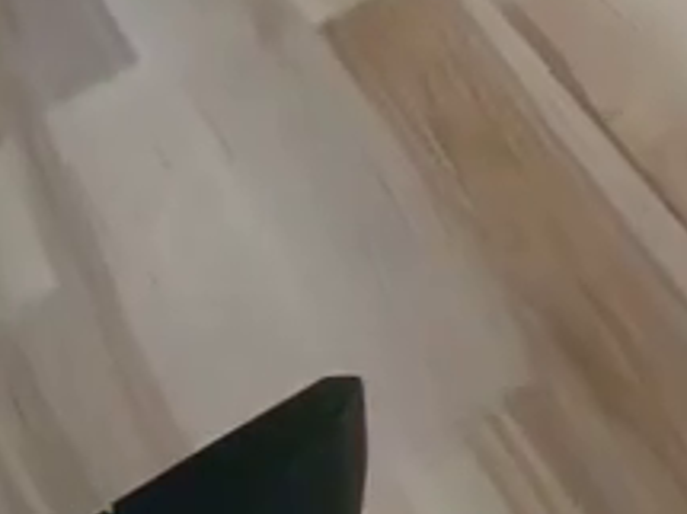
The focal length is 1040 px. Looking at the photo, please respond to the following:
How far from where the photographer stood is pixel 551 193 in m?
0.250

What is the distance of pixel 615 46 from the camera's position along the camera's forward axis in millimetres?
264

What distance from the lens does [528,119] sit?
0.854 feet

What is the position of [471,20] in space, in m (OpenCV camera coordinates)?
(0.035, -0.064, 0.278)

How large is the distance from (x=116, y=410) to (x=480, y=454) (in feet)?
0.280

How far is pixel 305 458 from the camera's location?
0.087 meters

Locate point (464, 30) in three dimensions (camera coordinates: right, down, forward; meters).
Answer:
(0.033, -0.061, 0.277)

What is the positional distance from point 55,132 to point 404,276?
106 millimetres

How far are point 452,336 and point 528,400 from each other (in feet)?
0.078

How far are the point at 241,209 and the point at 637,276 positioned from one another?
0.100 metres

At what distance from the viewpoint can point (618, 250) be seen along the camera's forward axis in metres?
0.239

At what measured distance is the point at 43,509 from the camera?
245 millimetres

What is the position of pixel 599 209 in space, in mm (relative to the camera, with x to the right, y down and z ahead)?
(62, -12, 244)

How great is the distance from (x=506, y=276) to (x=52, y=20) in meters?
0.154

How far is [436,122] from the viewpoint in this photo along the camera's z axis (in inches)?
10.48

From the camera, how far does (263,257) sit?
0.854 ft

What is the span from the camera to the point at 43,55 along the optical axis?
30.5 cm

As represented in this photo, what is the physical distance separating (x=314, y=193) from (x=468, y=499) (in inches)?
3.44
